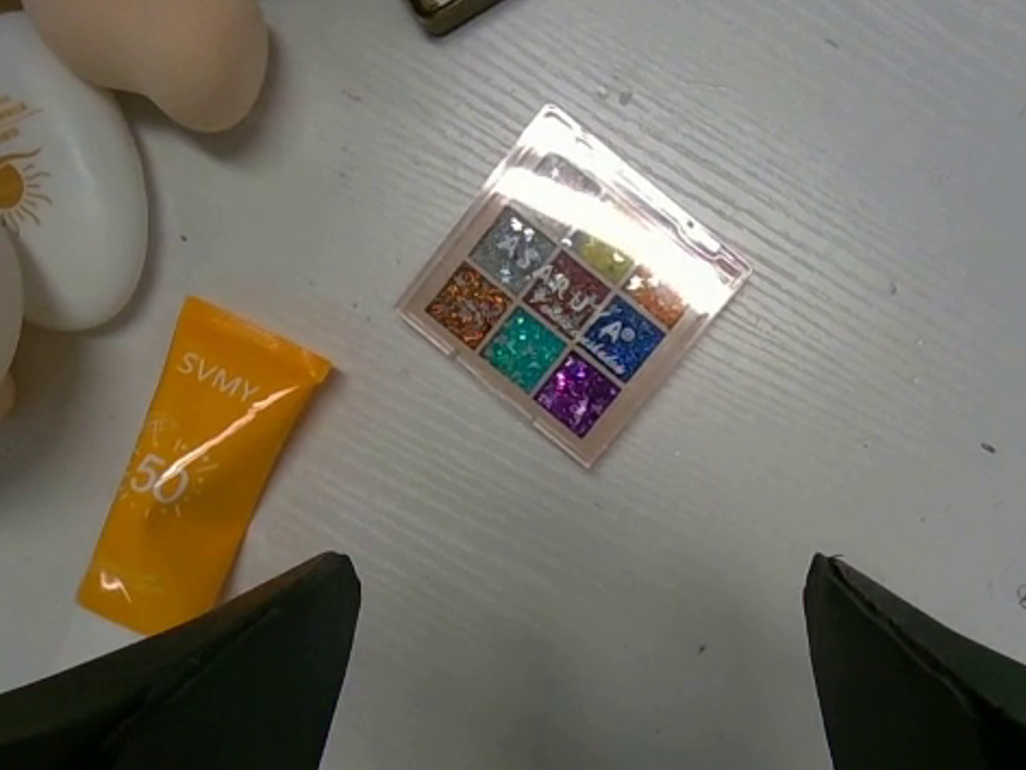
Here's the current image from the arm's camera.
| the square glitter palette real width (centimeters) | 7.1 |
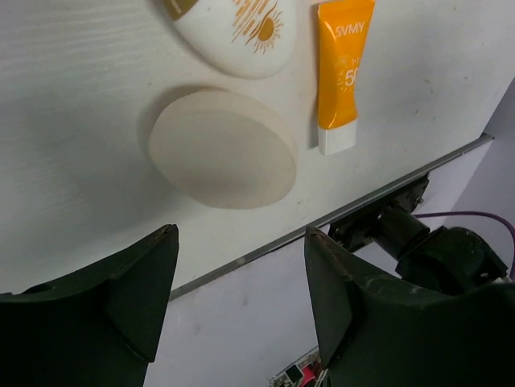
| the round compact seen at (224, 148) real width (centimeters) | 8.5 |
